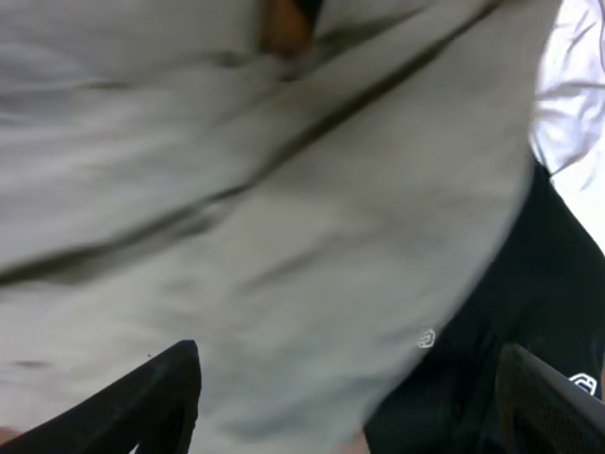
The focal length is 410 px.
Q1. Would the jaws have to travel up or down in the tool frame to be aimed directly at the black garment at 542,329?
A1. It's down.

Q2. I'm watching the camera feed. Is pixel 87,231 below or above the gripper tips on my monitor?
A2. Pixel 87,231 appears above the gripper tips in the image.

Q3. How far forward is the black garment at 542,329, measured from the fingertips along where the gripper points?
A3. Approximately 16.1 centimeters.

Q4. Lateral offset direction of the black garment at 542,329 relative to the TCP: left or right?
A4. Confirmed: right.

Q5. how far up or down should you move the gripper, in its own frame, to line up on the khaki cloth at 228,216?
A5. You'd move 5.8 centimeters down.

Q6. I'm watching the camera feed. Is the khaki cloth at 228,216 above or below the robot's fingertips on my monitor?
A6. In the picture, the khaki cloth at 228,216 is above the robot's fingertips.

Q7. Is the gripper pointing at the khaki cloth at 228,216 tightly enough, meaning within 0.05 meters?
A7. no

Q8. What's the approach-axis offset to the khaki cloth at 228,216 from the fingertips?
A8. Looks like 22.7 centimeters.

